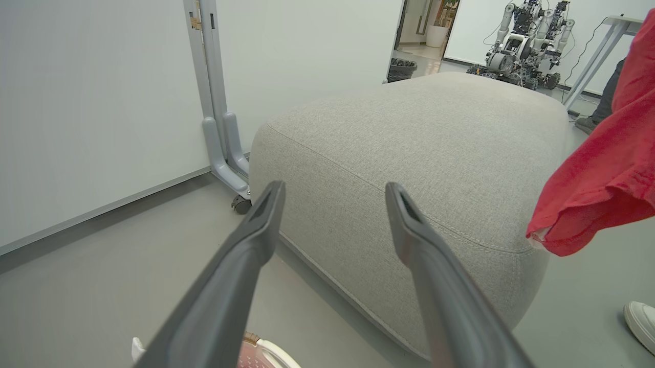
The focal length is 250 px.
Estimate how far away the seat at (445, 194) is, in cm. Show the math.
Physical size ≈ 48.9 cm
Edges: (337, 96), (541, 281)
Size in pixels = √((541 − 337)² + (281 − 96)²) = 275 px
Depth = focal length × physical size / size in pixels = 250 × 48.9 / 275 = 44.5 cm
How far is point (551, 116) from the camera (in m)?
0.671
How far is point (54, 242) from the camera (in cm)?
58.7
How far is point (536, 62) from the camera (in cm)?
215.6
